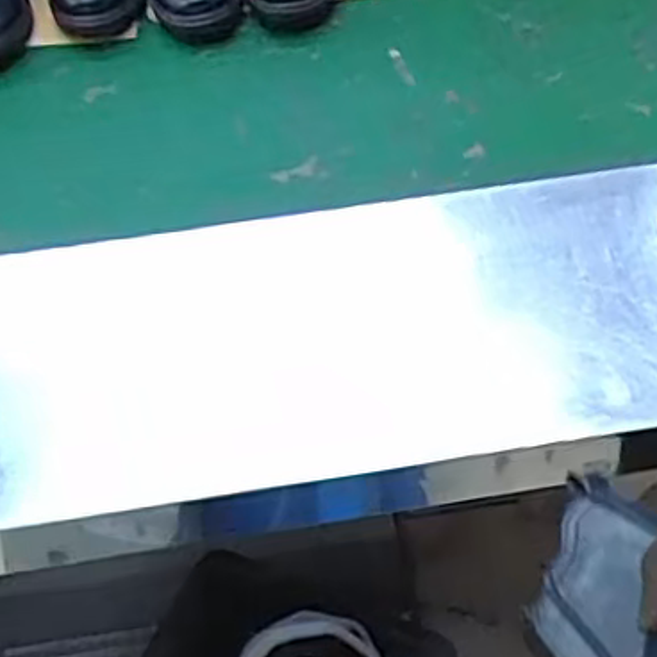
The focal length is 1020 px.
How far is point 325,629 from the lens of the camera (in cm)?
110.1

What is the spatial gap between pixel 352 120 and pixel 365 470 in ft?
1.160

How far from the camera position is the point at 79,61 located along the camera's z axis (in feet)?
3.025

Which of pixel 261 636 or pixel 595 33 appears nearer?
pixel 595 33

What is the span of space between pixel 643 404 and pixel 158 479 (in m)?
0.310

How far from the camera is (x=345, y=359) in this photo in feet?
2.265

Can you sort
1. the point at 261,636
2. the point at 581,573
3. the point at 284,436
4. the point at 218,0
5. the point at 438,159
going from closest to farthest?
the point at 581,573, the point at 284,436, the point at 438,159, the point at 218,0, the point at 261,636

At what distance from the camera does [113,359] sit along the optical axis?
70.6cm

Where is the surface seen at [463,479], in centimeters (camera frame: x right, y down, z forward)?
(8.6, 9.6, 64.5)

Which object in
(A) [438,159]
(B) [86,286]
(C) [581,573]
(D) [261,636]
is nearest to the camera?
(C) [581,573]

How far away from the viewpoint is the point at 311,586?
1.289 metres

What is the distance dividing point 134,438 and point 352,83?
39.7 centimetres

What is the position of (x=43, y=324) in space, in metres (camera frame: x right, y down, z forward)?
(-0.198, -0.003, 0.730)

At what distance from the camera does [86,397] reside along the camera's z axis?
69.1 cm

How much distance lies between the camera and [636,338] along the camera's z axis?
2.215 feet

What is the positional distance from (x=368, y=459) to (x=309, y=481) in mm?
39

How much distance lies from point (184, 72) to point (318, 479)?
44.1 cm

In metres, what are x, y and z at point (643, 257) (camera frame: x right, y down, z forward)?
(0.224, -0.050, 0.710)

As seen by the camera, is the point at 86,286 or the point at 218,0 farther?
the point at 218,0

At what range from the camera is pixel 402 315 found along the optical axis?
0.700 metres

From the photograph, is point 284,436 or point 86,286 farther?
point 86,286

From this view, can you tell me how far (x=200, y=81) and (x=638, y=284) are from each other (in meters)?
0.431

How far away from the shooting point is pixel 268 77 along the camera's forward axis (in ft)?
2.980
